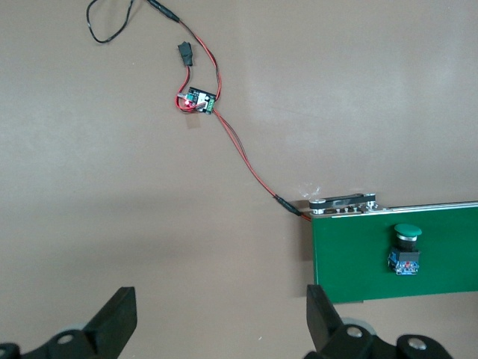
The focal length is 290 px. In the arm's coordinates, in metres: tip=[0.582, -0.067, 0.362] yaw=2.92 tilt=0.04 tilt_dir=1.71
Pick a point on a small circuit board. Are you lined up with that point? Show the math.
Small circuit board: pixel (196, 96)
Spot straight below the gripper: (233, 191)
Gap right in the picture ≈ -0.061 m
Gap up in the picture ≈ 0.169 m
Picture right, in the arm's axes = (cos(yaw), sin(yaw)) = (cos(2.92), sin(2.92)) = (-0.976, 0.220)
Picture up, in the arm's axes = (-sin(yaw), cos(yaw)) = (-0.220, -0.976)
Move = gap right × picture right + gap up × picture up = -0.061 × (-0.976, 0.220) + 0.169 × (-0.220, -0.976) = (0.022, -0.178) m
Goal = tip + move = (0.582, -0.067) + (0.022, -0.178) = (0.604, -0.245) m
Distance to move = √(0.022² + (-0.178)²) = 0.179 m
Lined up (within 0.02 m)? 0.179 ≥ 0.02, so no
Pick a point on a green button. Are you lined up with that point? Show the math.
Green button: pixel (405, 229)
Spot straight below the gripper: (233, 191)
Gap right in the picture ≈ 0.279 m
Gap up in the picture ≈ -0.055 m
Picture right, in the arm's axes = (cos(yaw), sin(yaw)) = (cos(2.92), sin(2.92)) = (-0.976, 0.220)
Picture up, in the arm's axes = (-sin(yaw), cos(yaw)) = (-0.220, -0.976)
Move = gap right × picture right + gap up × picture up = 0.279 × (-0.976, 0.220) + (-0.055) × (-0.220, -0.976) = (-0.260, 0.115) m
Goal = tip + move = (0.582, -0.067) + (-0.260, 0.115) = (0.322, 0.048) m
Distance to move = √((-0.260)² + 0.115²) = 0.284 m
Lined up (within 0.02 m)? 0.284 ≥ 0.02, so no
